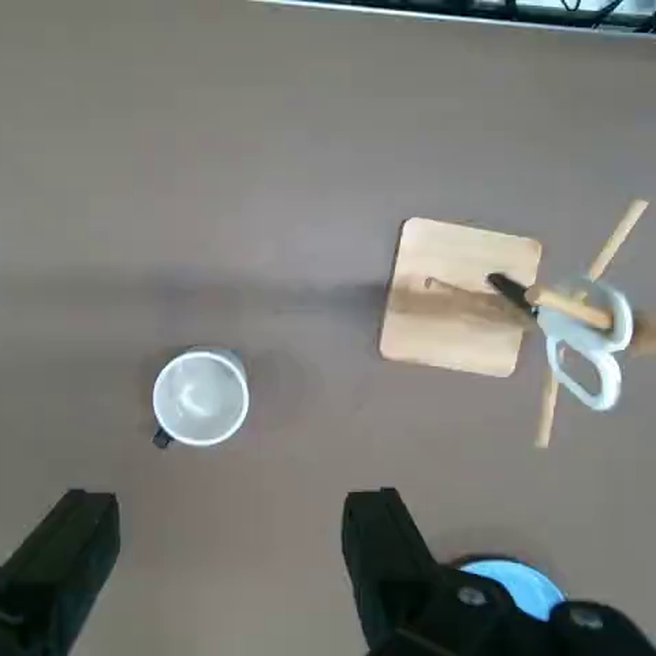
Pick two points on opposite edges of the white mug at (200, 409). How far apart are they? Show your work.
Real size ≈ 10.0 cm
Edge pixels: (199, 347), (202, 446)
Size in pixels = sqrt((202 - 199)^2 + (446 - 347)^2) = 99 px
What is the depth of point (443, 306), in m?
0.597
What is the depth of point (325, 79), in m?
0.577
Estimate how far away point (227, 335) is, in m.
0.611
